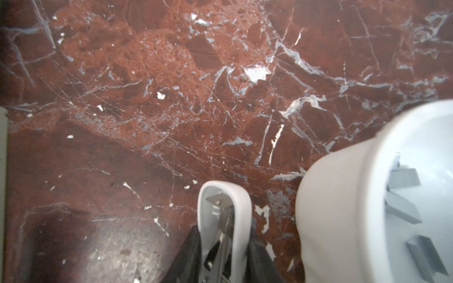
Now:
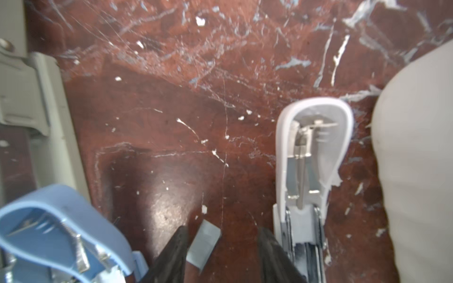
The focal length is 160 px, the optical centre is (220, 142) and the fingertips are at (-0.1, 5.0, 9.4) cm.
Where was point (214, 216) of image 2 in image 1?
out of view
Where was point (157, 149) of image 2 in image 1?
[96, 213]
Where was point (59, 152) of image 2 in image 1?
out of view
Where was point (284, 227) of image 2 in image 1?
out of view
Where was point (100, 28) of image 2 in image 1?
[63, 88]
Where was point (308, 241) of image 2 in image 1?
out of view
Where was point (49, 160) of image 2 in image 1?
out of view
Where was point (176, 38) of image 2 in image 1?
[136, 106]
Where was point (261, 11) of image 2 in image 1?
[214, 95]
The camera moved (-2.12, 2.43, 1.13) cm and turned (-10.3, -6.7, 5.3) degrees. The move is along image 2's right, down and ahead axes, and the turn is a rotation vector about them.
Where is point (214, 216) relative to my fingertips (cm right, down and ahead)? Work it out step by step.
In image 1: out of view, so can't triangulate
Depth by eye ≈ 10.1 cm
Right of the camera ≈ -0.4 cm
Down from the camera ≈ 4.4 cm
From the fingertips = (right, down, depth) − fingertips = (-0.4, 4.4, 10.1) − (-0.1, 5.0, 9.4) = (-0.3, -0.6, 0.7) cm
Between the fingers? maybe
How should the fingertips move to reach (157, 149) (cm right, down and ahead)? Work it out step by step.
In image 1: (96, 213)
Lens distortion: small, but non-square pixels can throw off triangulation
Depth by eye ≈ 10.3 cm
Right of the camera = (x − centre x) × depth ÷ focal length = (157 − 220) × 10.3 ÷ 160 = -4.1 cm
Down from the camera = (y − centre y) × depth ÷ focal length = (149 − 142) × 10.3 ÷ 160 = 0.5 cm
From the fingertips = (right, down, depth) − fingertips = (-4.1, 0.5, 10.3) − (-0.1, 5.0, 9.4) = (-4.0, -4.5, 0.9) cm
Between the fingers? no
